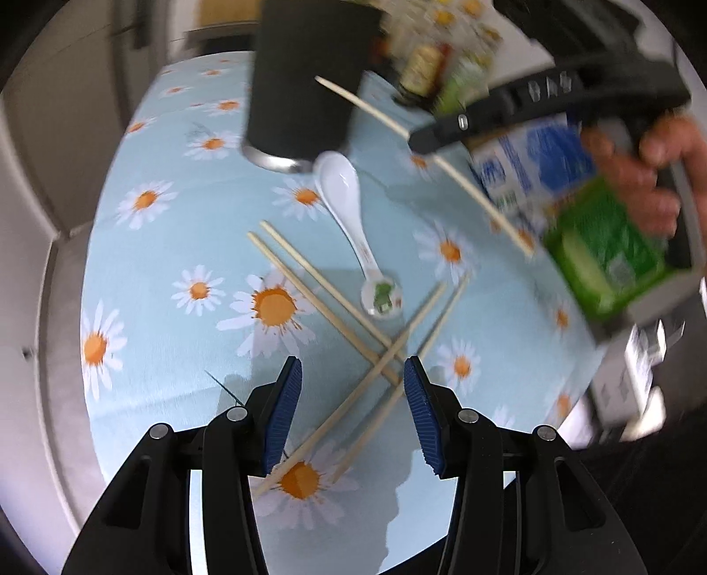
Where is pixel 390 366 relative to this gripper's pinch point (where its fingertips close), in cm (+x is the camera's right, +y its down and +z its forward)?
(2.2, 1.0, 3.8)

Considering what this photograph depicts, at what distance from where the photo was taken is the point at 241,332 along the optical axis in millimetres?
155

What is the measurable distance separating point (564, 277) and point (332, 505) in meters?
0.35

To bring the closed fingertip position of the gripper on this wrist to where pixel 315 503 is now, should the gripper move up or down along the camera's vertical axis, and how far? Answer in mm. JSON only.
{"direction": "down", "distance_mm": 81}

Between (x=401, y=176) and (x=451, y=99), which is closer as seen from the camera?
(x=401, y=176)

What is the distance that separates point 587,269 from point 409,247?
0.24 metres

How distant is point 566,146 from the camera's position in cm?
22.3

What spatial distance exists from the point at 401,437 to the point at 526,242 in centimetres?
27.1

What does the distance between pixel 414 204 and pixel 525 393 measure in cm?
20.1

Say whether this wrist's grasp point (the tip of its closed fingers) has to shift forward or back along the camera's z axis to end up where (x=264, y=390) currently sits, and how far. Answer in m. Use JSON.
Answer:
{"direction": "back", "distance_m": 0.038}

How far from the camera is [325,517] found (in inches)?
4.55

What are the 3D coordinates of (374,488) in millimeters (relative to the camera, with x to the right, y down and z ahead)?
(11, 112, 130)

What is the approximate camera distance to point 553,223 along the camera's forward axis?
0.28m

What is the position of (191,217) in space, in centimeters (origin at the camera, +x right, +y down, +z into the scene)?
(-13.1, -6.3, 18.3)

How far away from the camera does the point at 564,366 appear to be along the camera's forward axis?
210 millimetres

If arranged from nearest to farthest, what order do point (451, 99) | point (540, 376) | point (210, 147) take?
point (540, 376)
point (210, 147)
point (451, 99)

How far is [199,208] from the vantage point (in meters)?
0.19

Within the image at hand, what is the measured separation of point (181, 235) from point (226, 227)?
0.04m

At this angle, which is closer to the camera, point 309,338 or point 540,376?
point 309,338

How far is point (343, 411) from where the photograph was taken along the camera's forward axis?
0.15 meters

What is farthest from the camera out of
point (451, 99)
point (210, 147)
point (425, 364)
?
point (451, 99)

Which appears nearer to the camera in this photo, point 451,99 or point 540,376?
point 540,376

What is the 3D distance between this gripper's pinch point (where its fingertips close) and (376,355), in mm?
41

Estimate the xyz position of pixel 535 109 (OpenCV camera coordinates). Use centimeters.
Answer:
(6.8, -7.0, 6.7)

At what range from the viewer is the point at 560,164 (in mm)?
233

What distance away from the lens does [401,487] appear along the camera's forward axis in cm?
13.3

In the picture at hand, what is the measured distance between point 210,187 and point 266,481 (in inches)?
8.90
